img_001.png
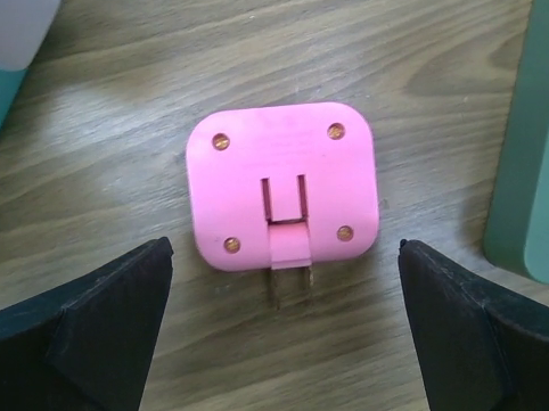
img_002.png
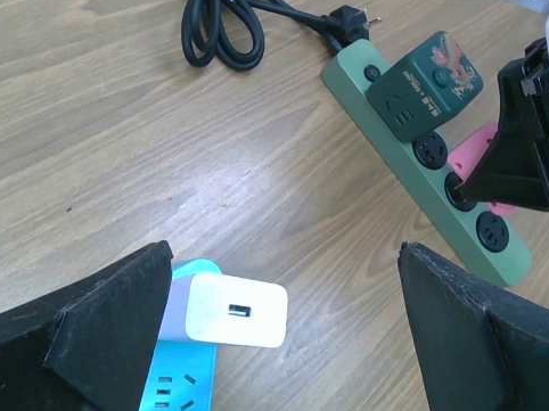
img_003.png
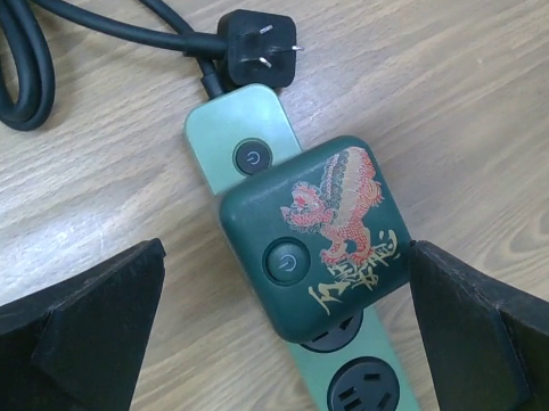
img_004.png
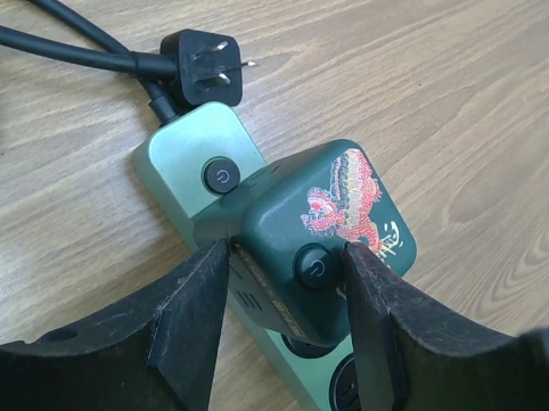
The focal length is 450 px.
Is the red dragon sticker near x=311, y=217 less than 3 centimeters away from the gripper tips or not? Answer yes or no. Yes
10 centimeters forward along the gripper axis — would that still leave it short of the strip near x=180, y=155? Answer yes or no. No
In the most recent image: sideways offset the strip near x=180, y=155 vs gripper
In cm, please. Left: 4.5 centimeters
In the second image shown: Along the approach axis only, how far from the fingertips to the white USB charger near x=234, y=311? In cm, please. 1.1 centimeters
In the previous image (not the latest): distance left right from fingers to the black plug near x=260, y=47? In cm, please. Left: 1.3 centimeters
